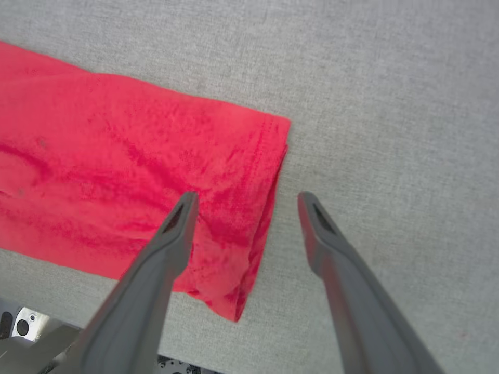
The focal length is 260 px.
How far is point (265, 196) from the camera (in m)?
0.165
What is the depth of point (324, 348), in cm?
17.8
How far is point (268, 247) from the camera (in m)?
0.175
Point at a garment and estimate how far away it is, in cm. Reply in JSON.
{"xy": [82, 147], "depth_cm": 17.2}
